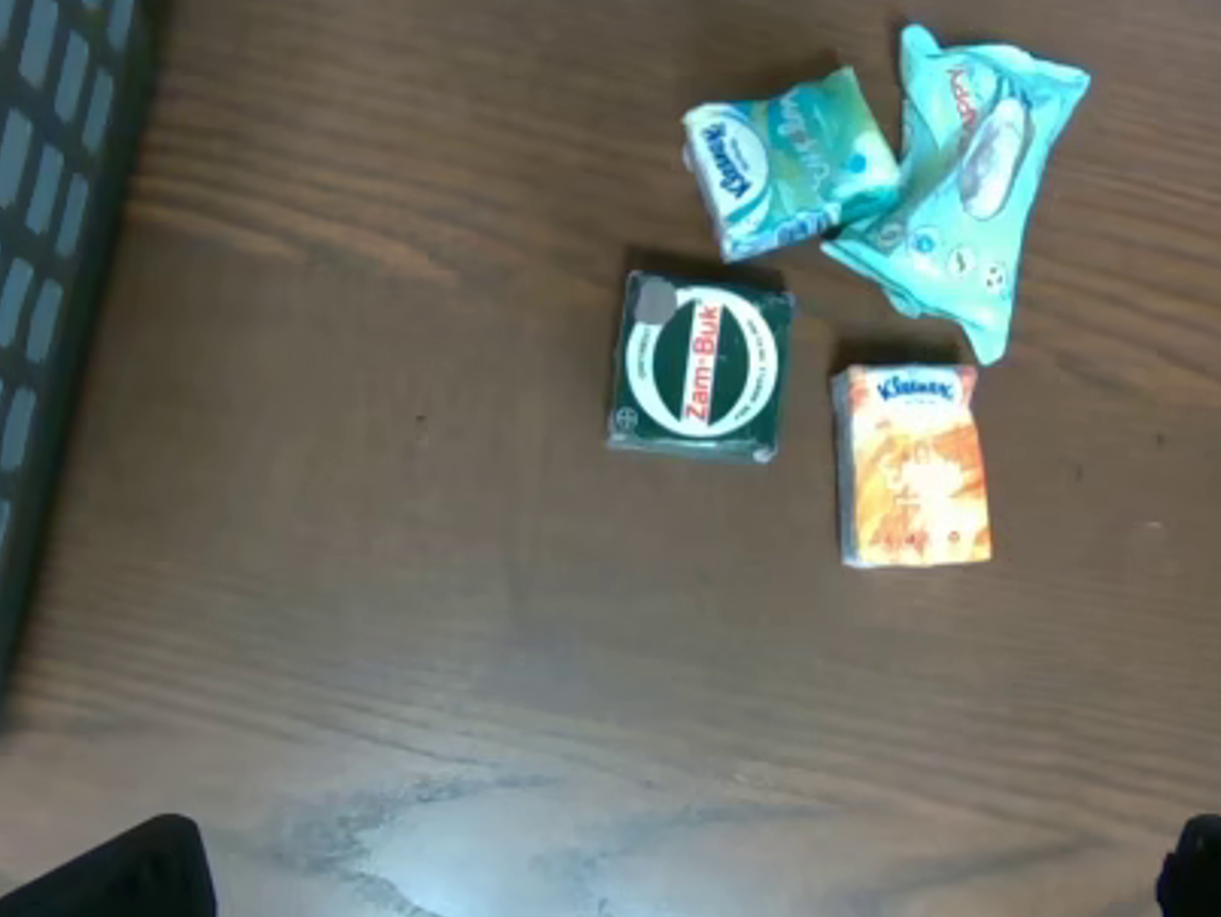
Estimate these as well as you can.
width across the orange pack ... 5.1 cm
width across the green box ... 6.0 cm
